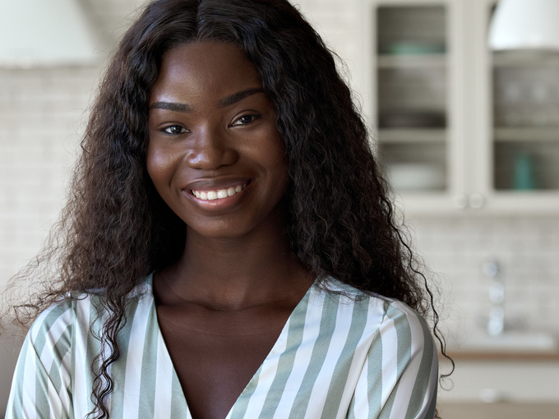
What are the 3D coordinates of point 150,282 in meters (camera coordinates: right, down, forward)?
(-0.20, 0.11, 1.54)

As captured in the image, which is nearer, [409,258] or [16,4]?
[409,258]

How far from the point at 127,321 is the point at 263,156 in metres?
0.33

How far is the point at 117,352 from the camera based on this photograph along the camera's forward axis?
144 cm

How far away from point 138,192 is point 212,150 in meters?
0.22

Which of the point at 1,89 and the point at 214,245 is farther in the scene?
the point at 1,89

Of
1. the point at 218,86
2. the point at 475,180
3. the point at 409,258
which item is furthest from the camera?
the point at 475,180

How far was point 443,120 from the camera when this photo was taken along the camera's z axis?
4.37 m

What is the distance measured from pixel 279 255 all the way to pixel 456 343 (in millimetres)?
2830

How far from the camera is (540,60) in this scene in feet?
14.3

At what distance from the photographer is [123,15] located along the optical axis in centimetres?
469

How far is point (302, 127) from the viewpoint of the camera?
140 cm

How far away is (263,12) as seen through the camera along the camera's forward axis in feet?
4.57

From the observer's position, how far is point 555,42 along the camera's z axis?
3.03 meters

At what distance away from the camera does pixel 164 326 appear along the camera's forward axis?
4.88 ft

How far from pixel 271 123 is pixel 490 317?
3449 mm

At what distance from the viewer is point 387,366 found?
1.39m

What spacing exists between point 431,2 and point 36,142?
195 cm

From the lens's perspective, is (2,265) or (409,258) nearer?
(409,258)

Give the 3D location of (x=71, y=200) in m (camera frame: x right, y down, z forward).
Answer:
(-0.34, -0.01, 1.64)

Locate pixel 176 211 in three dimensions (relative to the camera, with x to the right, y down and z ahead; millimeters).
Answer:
(-148, 3, 1429)

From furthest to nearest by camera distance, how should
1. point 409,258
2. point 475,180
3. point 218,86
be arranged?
point 475,180 → point 409,258 → point 218,86

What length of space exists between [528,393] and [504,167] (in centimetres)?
97
